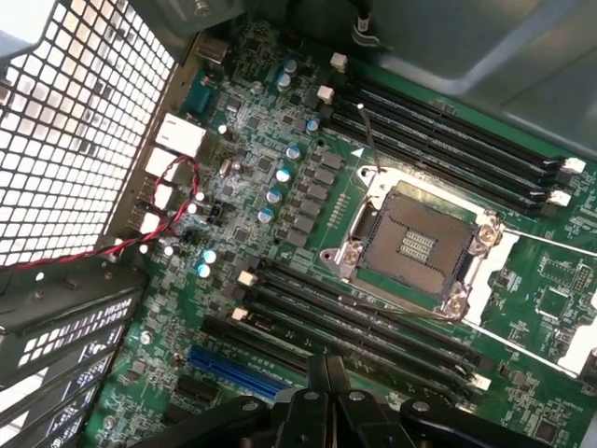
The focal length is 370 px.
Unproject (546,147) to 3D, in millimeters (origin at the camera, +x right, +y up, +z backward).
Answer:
(153, 49, -223)

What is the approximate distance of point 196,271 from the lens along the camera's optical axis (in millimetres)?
230

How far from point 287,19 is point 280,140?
70 millimetres

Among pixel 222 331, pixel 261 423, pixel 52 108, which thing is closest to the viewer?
pixel 261 423

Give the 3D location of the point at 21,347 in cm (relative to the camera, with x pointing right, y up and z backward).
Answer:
(-10.0, -4.3, -13.1)

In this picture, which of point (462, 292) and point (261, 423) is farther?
point (462, 292)

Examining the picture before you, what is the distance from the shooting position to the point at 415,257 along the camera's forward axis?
0.226 meters

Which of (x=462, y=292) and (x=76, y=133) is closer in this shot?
(x=76, y=133)

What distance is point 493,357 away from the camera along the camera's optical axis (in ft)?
0.745

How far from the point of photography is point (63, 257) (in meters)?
0.170

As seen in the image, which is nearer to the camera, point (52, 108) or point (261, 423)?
point (261, 423)

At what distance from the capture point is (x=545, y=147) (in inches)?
8.78

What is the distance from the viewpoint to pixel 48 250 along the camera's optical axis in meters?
0.157

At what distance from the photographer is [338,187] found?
0.747 ft

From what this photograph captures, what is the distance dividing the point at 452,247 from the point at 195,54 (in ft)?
0.620

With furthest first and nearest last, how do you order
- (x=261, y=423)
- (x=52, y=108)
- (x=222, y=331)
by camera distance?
(x=222, y=331), (x=52, y=108), (x=261, y=423)

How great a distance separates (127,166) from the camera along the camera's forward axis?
19.1 centimetres

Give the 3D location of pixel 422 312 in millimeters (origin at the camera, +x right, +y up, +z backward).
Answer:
(77, -52, -226)

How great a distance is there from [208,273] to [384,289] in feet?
0.355

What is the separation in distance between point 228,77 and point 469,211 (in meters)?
0.170

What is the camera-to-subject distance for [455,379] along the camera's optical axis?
0.728 feet

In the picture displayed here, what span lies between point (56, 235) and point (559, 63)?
0.754ft
